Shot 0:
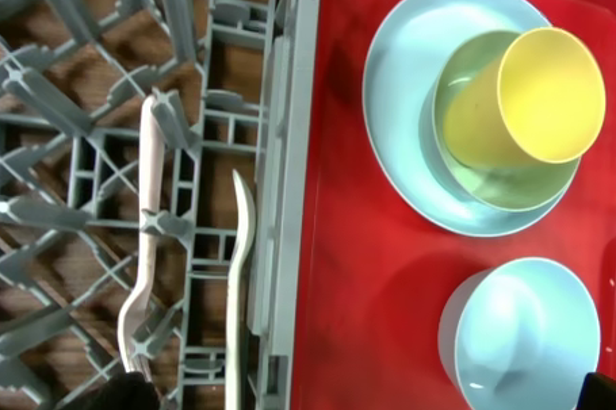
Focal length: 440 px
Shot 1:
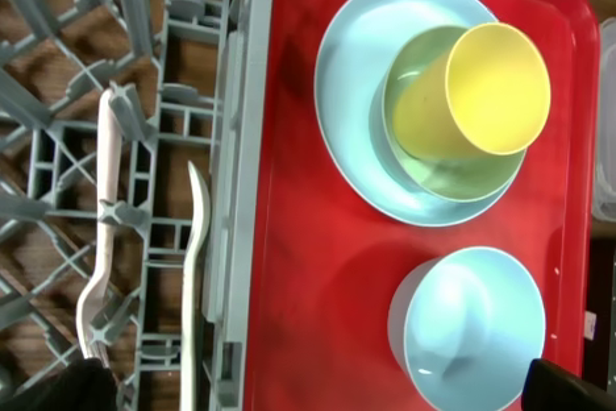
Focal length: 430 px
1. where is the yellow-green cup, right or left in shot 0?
Right.
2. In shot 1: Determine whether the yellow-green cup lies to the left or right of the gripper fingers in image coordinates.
Right.
